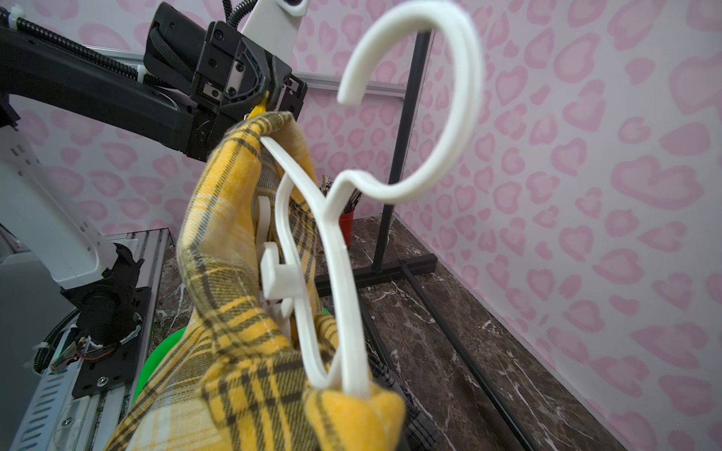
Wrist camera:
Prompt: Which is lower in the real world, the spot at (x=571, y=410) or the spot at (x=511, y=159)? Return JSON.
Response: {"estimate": "spot at (x=571, y=410)"}

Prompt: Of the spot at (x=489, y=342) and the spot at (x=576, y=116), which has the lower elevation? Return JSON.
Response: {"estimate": "spot at (x=489, y=342)"}

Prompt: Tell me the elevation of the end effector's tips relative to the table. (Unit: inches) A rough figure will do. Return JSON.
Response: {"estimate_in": 14}

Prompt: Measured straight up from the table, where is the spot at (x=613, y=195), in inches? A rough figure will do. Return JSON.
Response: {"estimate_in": 13}

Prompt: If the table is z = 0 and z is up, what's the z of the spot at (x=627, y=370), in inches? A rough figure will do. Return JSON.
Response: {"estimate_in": 4}

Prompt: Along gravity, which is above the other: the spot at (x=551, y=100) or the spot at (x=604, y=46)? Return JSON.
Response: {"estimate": "spot at (x=604, y=46)"}

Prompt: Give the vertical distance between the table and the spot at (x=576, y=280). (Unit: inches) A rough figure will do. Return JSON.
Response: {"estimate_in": 7}

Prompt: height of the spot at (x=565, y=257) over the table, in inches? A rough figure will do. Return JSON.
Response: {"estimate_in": 8}

